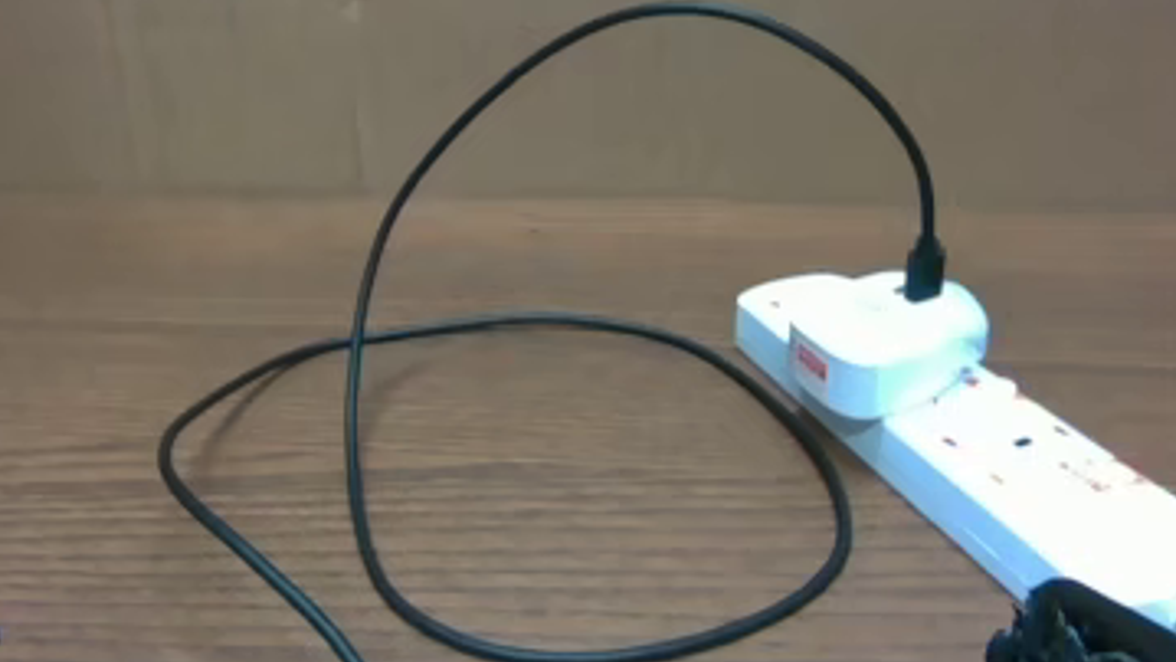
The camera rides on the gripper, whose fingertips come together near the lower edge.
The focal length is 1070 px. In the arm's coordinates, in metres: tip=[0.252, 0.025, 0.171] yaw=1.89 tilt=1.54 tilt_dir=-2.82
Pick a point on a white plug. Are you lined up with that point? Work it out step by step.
White plug: pixel (869, 339)
Going straight down, the gripper lands: below the picture
Offset right in the picture ~ 0.124 m
Offset up in the picture ~ 0.258 m
Picture right, in the arm's axes = (cos(yaw), sin(yaw)) = (cos(1.89), sin(1.89)) = (-0.314, 0.949)
Picture up, in the arm's axes = (-sin(yaw), cos(yaw)) = (-0.949, -0.314)
Move = offset right * picture right + offset up * picture up = 0.124 * (-0.314, 0.949) + 0.258 * (-0.949, -0.314) = (-0.284, 0.037) m
Target = tip + move = (0.252, 0.025) + (-0.284, 0.037) = (-0.032, 0.062) m
Length of the move = sqrt((-0.284)**2 + 0.037**2) = 0.286 m
Lined up (within 0.02 m)? 0.286 >= 0.02, so no
